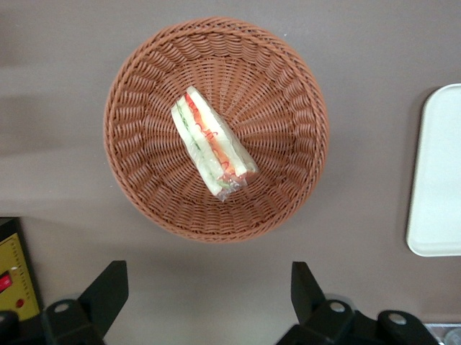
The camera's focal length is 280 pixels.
- The round reddish-brown basket @ x=137, y=86 width? (Unit: meters)
- The round reddish-brown basket @ x=137, y=86: about 0.287 m.
- What's the range from the camera to the sandwich @ x=211, y=142? (Unit: meters)
- Roughly 0.320 m from the viewpoint.
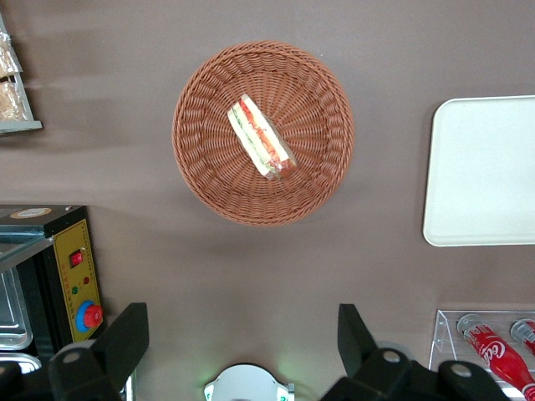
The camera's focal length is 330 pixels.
- The basket @ x=209, y=170 width? (Unit: meters)
- The basket @ x=209, y=170: about 0.291 m.
- What's the range from the camera to the basket @ x=209, y=170? (Unit: meters)
- Roughly 0.579 m from the viewpoint.
